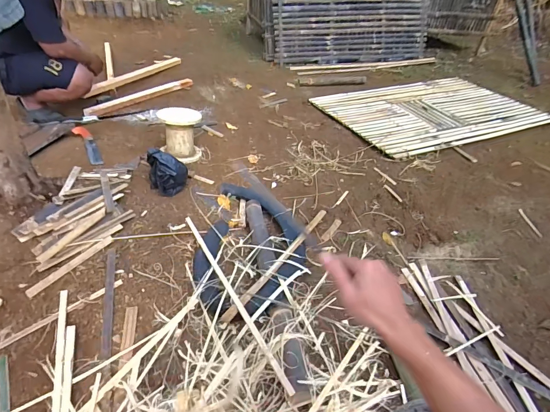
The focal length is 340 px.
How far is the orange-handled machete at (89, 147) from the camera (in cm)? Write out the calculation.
Edge pixels: (77, 126), (100, 165)
Physical span ~ 20.7 cm
Span in the image = sqrt((100 - 77)**2 + (165 - 126)**2) = 45 px
Depth = focal length * physical span / span in the image = 340 * 20.7 / 45 = 156.4 cm
